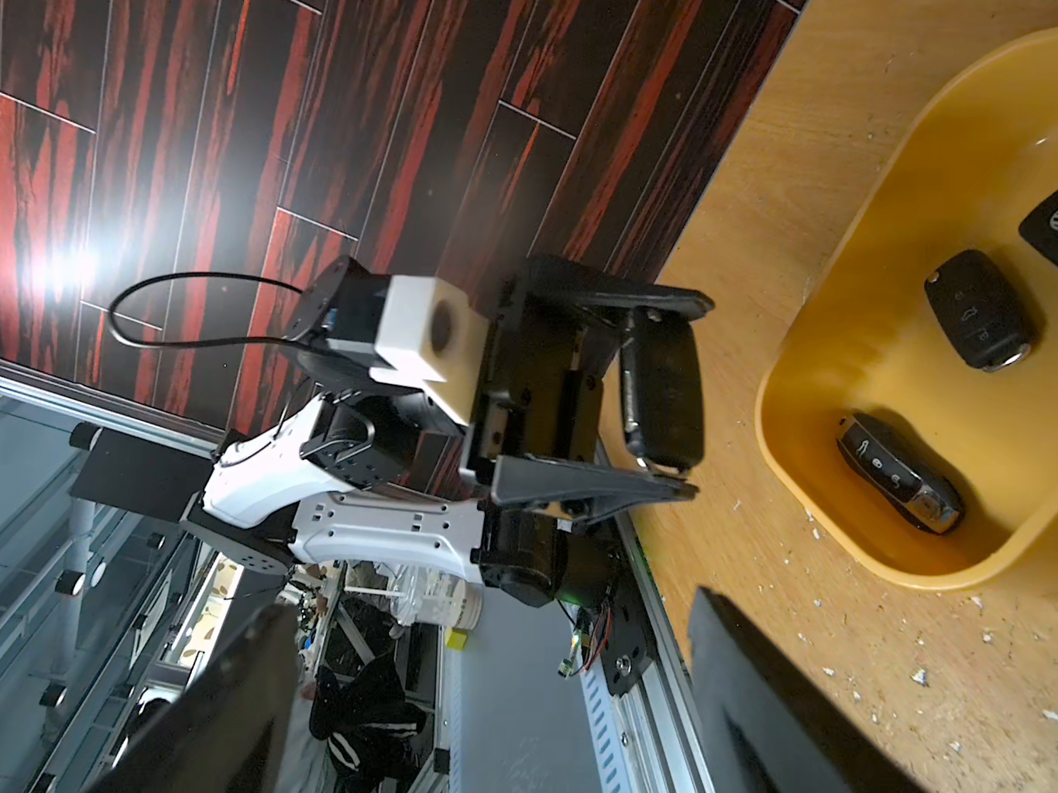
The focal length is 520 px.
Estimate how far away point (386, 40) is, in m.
0.621
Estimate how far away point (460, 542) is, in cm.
48.8
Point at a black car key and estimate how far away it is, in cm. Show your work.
Pixel: (970, 293)
Opposite edges: (949, 259), (1009, 363)
Apparent size = √((1009 − 949)² + (363 − 259)²) = 120 px
Actual size ≈ 6.3 cm
Depth = focal length × actual size ÷ apparent size = 520 × 6.3 ÷ 120 = 27.3 cm
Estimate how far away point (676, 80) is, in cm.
64.8
